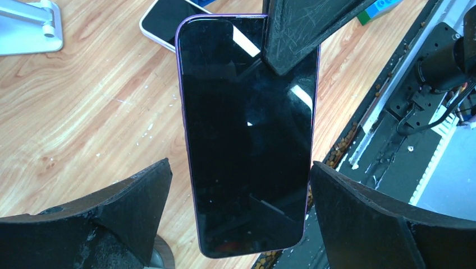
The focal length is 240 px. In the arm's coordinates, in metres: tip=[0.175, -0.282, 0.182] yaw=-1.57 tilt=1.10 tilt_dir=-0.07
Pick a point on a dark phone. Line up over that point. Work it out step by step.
Dark phone: at (248, 106)
Spot straight below the gripper: (240, 165)
Offset right in the picture ≈ 0.000 m
Offset up in the picture ≈ 0.026 m
Picture right, in the arm's axes = (cos(yaw), sin(yaw)) = (cos(-1.57), sin(-1.57)) = (0.001, -1.000)
Picture up, in the arm's axes = (-sin(yaw), cos(yaw)) = (1.000, 0.001)
Move = offset right × picture right + offset up × picture up = 0.000 × (0.001, -1.000) + 0.026 × (1.000, 0.001) = (0.026, 0.000) m
New position = tip + move = (0.175, -0.282) + (0.026, 0.000) = (0.201, -0.282) m
Distance to move = √(0.026² + 0.000²) = 0.026 m
Lined up before moving (within 0.02 m)? 0.026 ≥ 0.02, so no
